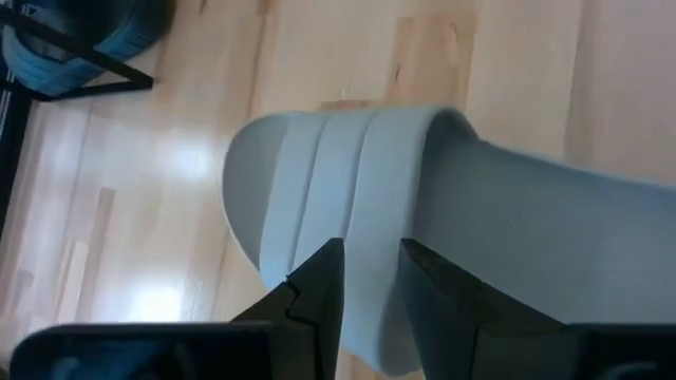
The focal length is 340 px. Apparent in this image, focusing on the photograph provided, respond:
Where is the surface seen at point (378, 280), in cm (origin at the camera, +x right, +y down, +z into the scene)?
(1.2, 2.8, 11.1)

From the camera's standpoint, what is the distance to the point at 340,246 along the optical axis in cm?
9.8

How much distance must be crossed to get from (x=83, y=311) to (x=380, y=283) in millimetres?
320

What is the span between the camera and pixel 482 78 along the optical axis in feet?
0.57

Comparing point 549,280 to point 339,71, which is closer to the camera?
point 549,280

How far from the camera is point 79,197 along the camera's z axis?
327 millimetres

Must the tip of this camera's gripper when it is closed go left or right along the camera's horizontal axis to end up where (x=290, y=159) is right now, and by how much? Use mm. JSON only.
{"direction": "left", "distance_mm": 30}

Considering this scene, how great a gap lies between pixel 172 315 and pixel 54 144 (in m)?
0.25

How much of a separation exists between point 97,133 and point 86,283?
0.462 feet

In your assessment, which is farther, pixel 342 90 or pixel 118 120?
pixel 118 120

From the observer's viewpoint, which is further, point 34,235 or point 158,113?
point 34,235

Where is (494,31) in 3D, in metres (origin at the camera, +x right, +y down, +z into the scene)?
(0.079, -0.083, 0.174)

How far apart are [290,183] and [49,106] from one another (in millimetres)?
398

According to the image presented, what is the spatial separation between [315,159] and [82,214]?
0.30 m

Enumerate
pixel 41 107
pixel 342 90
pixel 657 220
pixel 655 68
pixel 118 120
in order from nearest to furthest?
1. pixel 657 220
2. pixel 655 68
3. pixel 342 90
4. pixel 118 120
5. pixel 41 107

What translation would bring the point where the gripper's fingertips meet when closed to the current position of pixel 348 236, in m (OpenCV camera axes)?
(-0.008, -0.004, 0.009)

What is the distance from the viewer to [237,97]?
0.25 meters

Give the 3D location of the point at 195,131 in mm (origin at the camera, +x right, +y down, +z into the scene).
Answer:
(-113, -48, 265)

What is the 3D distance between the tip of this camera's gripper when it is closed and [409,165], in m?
0.03

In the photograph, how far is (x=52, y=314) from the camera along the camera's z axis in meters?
0.33

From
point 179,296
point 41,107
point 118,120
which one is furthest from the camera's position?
point 41,107

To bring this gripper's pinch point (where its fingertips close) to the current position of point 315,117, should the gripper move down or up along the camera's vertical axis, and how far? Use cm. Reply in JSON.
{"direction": "up", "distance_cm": 4.9}

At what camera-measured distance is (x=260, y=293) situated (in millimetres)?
220

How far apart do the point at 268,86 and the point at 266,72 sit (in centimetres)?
1.1

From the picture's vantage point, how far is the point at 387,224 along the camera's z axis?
0.11 meters

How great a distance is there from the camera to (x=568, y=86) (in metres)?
0.16

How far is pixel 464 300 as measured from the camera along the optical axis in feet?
0.22
